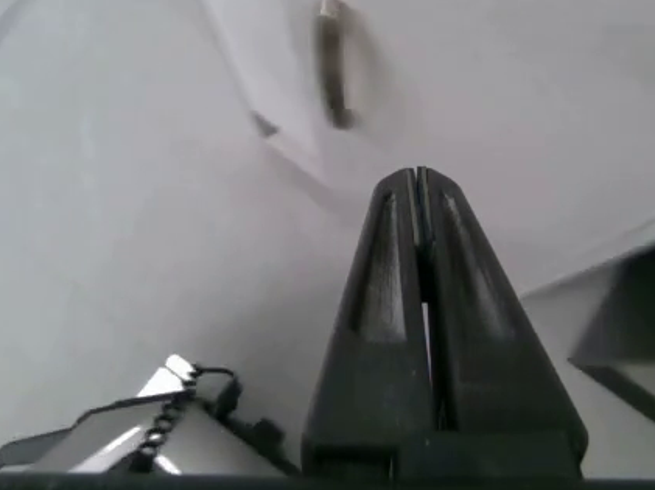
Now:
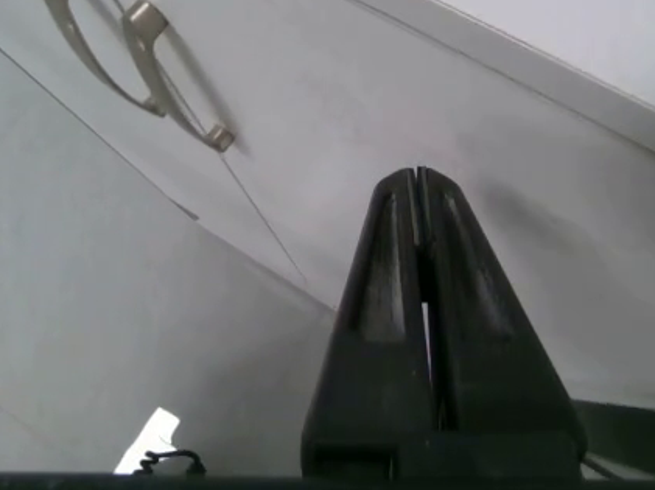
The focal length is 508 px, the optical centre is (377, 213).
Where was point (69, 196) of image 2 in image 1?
[150, 109]
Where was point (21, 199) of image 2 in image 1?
[105, 109]
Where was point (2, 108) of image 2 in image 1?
[91, 25]
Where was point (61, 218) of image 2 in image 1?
[142, 128]
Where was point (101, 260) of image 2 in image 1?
[177, 169]
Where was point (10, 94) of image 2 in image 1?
[99, 13]
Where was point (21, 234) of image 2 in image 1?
[104, 139]
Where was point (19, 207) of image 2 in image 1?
[103, 115]
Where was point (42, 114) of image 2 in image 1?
[128, 33]
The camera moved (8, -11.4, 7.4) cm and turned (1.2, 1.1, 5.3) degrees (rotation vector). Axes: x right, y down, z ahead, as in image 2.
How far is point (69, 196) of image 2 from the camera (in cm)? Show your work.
In image 1: (150, 109)
Lens distortion: small
Corrected for the turn = (150, 109) rotated by (-1.2, -1.1, -5.3) degrees = (131, 141)
Disparity in x = 131 − 69 = 62 px
Pixels from centre = 131 − 377 = -246 px
Depth = (focal length × move right − pixels from centre × move ahead) / disparity = (508 × 8 − (-246) × 7.4) / 62 = (4064 − (-1820.4)) / 62 = 5884.4 / 62 = 94.9 cm
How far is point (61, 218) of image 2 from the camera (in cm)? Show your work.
In image 1: (142, 128)
Lens distortion: small
Corrected for the turn = (142, 128) rotated by (-1.2, -1.1, -5.3) degrees = (124, 161)
Disparity in x = 124 − 61 = 63 px
Pixels from centre = 124 − 377 = -253 px
Depth = (focal length × move right − pixels from centre × move ahead) / disparity = (508 × 8 − (-253) × 7.4) / 63 = (4064 − (-1872.2)) / 63 = 5936.2 / 63 = 94.2 cm
